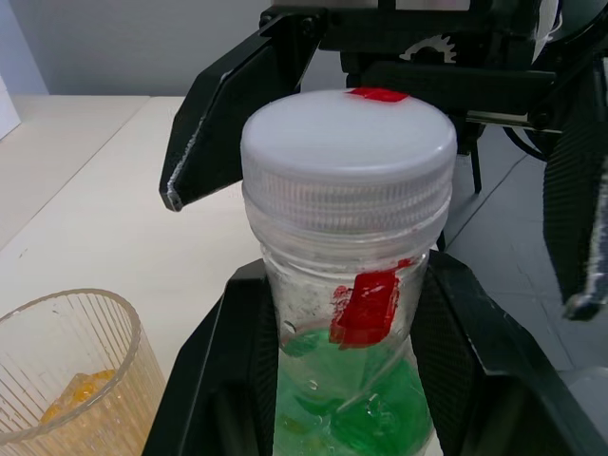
distance camera the white cap at <347, 168>
Use inches. Leave out the unit.
2.1
How wide is the white cap at <347, 168>, so I know how far to open the claw (inches)? Leave out the unit.
1.3
